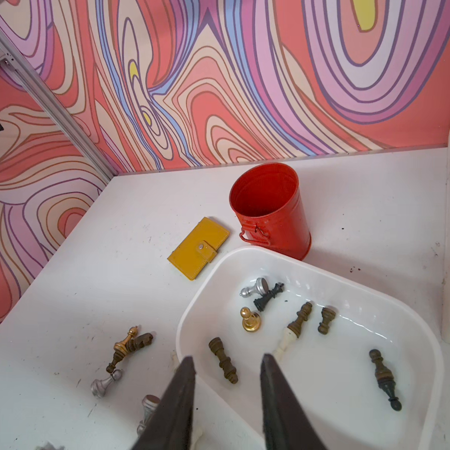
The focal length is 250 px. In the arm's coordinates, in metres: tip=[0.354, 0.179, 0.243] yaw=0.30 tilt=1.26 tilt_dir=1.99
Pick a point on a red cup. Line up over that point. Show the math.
Red cup: at (265, 199)
Where the gripper would land: (311, 443)
Offset right in the image ≈ -0.004 m
Offset up in the image ≈ 0.275 m
Image right, in the arm's axes = (cos(yaw), sin(yaw)) = (cos(0.30), sin(0.30)) = (0.955, 0.296)
Image up, in the arm's axes = (-sin(yaw), cos(yaw)) = (-0.296, 0.955)
Move = offset right × image right + offset up × image up = -0.004 × (0.955, 0.296) + 0.275 × (-0.296, 0.955) = (-0.085, 0.261) m
New position = tip + move = (0.354, 0.179) + (-0.085, 0.261) = (0.269, 0.440) m
Length of the move = √((-0.085)² + 0.261²) = 0.274 m
Lined up before moving (within 0.02 m)? 0.274 ≥ 0.02, so no
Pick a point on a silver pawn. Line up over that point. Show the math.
Silver pawn: at (100, 385)
Where the gripper would land: (311, 443)
Offset right in the image ≈ -0.286 m
Offset up in the image ≈ 0.067 m
Image right, in the arm's axes = (cos(yaw), sin(yaw)) = (cos(0.30), sin(0.30)) = (0.955, 0.296)
Image up, in the arm's axes = (-sin(yaw), cos(yaw)) = (-0.296, 0.955)
Move = offset right × image right + offset up × image up = -0.286 × (0.955, 0.296) + 0.067 × (-0.296, 0.955) = (-0.293, -0.021) m
New position = tip + move = (0.354, 0.179) + (-0.293, -0.021) = (0.061, 0.158) m
Length of the move = √((-0.293)² + (-0.021)²) = 0.294 m
Lined up before moving (within 0.02 m)? 0.294 ≥ 0.02, so no
